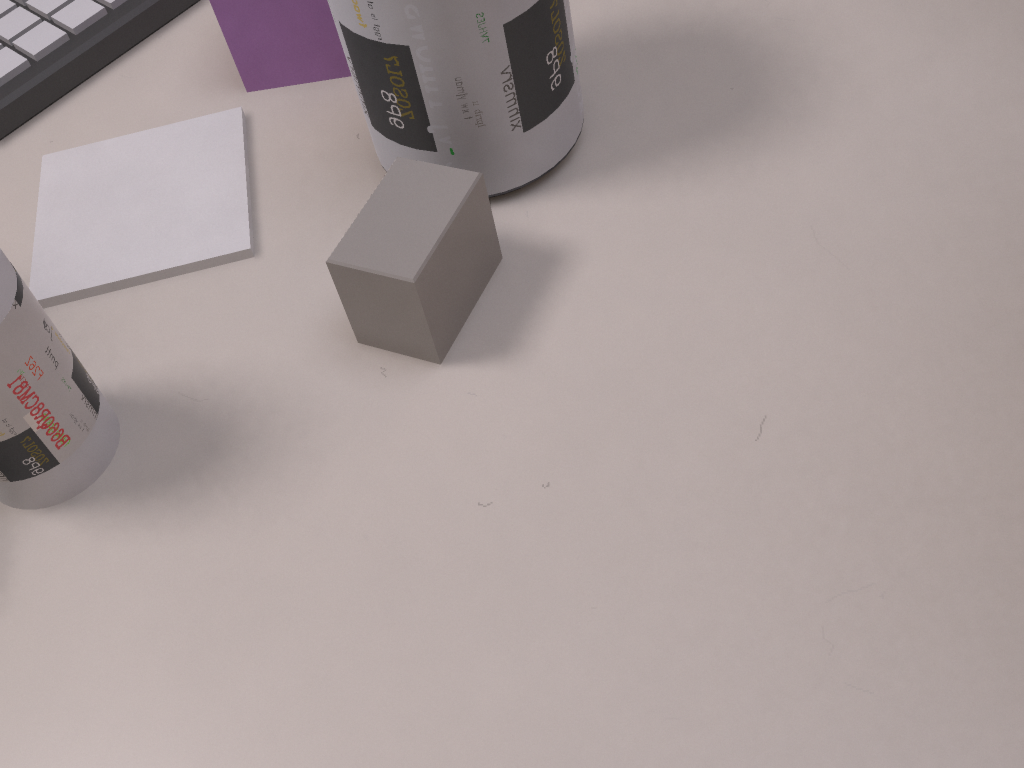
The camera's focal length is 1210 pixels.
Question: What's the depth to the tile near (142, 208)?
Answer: approx. 42 centimeters

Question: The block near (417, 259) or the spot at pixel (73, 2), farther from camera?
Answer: the spot at pixel (73, 2)

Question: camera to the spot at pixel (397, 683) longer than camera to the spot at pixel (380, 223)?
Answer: no

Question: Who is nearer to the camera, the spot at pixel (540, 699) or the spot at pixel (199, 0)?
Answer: the spot at pixel (540, 699)

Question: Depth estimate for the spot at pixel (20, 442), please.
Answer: approx. 33 centimeters

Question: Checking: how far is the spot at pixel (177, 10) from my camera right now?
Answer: approx. 50 centimeters

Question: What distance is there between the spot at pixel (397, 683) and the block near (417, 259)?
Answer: approx. 12 centimeters

